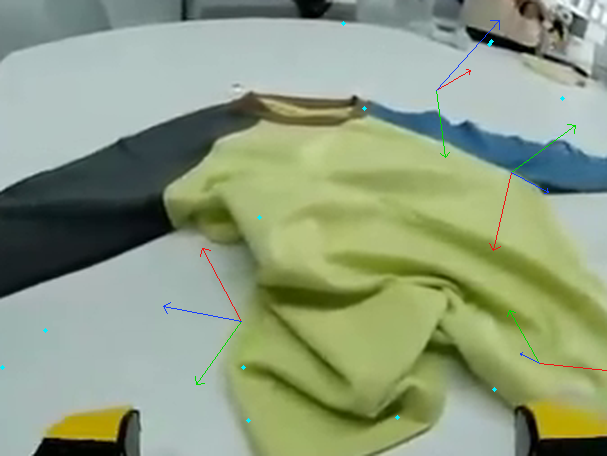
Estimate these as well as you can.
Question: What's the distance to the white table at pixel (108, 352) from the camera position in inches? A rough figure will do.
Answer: 6 inches.

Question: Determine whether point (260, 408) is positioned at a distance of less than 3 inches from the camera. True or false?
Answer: False.

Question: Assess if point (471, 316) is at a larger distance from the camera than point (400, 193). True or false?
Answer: False.

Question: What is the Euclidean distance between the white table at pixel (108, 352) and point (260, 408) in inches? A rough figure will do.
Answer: 3 inches.

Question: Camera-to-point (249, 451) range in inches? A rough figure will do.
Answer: 5 inches.

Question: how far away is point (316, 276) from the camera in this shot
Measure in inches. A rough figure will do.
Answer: 7 inches.

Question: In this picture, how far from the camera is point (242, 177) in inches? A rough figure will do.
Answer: 9 inches.

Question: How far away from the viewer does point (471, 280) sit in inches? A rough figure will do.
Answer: 8 inches.

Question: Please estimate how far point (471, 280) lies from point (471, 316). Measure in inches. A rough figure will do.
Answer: 1 inch.

